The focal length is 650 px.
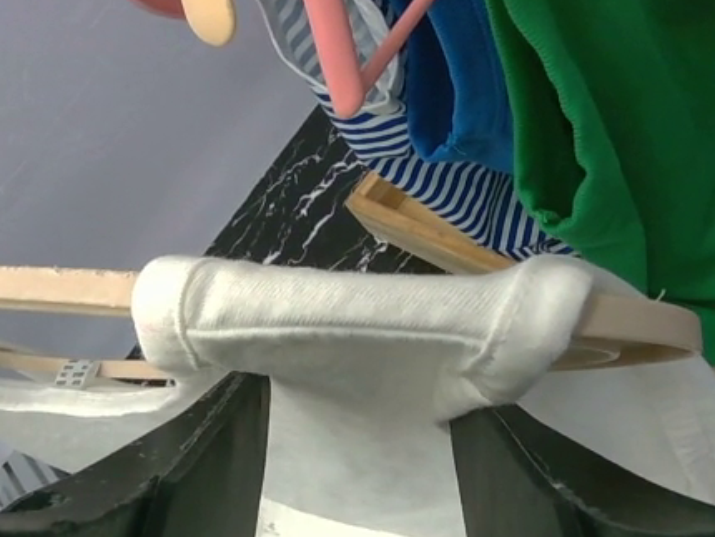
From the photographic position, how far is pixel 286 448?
6.78 inches

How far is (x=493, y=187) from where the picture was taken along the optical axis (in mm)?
419

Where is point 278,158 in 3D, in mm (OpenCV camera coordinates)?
(-102, -141, 850)

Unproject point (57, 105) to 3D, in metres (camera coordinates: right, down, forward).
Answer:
(-0.329, -0.178, 0.718)

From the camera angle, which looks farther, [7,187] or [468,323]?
[7,187]

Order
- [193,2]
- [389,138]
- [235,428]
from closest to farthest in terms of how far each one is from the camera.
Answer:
[235,428]
[193,2]
[389,138]

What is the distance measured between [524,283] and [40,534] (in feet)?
0.245

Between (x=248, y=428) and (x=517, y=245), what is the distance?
33.7cm

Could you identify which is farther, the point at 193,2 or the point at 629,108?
the point at 629,108

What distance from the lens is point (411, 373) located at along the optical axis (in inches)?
4.54

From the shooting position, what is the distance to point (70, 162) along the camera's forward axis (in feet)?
2.444

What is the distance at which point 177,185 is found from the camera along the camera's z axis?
0.841m

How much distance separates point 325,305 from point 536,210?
0.154 meters

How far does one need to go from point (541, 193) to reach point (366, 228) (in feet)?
1.471

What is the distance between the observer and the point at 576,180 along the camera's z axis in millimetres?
241

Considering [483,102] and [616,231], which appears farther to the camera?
[483,102]

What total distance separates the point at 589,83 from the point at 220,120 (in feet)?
2.259

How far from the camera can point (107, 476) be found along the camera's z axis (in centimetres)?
8.4

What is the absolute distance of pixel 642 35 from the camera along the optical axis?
229 millimetres

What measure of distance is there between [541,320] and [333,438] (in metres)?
0.076

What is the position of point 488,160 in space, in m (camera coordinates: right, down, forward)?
(0.063, -0.052, 0.319)

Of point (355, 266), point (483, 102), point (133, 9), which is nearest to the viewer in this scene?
point (483, 102)

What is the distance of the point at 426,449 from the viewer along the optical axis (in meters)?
0.154
